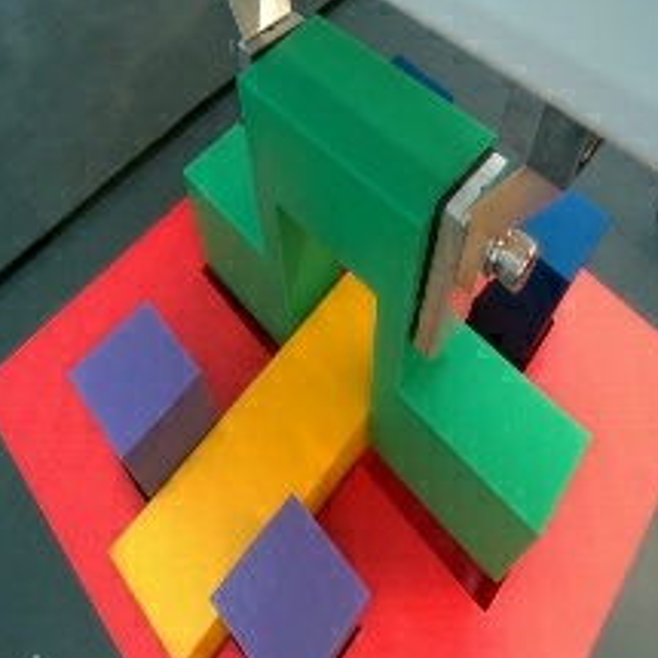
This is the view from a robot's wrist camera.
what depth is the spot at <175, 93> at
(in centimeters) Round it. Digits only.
33
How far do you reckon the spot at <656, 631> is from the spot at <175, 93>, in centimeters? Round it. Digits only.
36
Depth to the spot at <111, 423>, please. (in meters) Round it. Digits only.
0.14
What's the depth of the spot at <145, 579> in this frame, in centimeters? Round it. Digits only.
15
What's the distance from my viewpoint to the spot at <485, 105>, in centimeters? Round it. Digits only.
36
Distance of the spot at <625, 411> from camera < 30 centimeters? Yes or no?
Yes.
